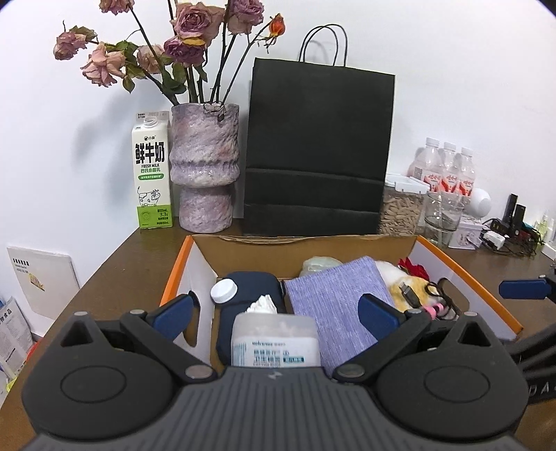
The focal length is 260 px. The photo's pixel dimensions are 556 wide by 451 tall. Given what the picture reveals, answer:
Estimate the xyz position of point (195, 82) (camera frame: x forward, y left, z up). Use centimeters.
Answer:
(39.1, 14.3, 26.8)

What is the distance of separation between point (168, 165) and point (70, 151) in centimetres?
35.9

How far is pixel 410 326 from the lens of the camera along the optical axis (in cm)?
8.1

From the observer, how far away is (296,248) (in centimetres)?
33.6

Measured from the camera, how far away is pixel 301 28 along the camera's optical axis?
420 millimetres

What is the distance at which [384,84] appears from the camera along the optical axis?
1.215 feet

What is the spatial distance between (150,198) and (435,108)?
2.215ft

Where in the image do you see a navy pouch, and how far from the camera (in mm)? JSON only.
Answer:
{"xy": [250, 288], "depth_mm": 288}

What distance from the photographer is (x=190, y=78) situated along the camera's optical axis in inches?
14.15

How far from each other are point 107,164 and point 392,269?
0.644 meters

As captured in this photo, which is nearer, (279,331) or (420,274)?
(279,331)

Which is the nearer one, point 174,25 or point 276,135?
point 174,25

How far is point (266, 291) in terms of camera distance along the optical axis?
285 millimetres

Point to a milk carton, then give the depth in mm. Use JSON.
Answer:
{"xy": [152, 173], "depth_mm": 451}

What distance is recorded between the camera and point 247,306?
257mm

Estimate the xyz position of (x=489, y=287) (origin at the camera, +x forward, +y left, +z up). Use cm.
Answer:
(34.6, -38.9, -10.0)

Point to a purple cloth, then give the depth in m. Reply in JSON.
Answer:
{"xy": [341, 305], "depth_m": 0.239}

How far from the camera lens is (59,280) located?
2.155 feet

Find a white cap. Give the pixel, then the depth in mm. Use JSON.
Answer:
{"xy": [223, 290], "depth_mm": 272}

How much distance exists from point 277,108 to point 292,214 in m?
0.191

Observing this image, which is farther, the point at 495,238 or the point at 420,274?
the point at 495,238

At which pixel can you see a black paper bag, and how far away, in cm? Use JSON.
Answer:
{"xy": [318, 149], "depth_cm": 43.0}

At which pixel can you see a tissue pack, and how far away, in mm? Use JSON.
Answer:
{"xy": [275, 342], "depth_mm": 173}
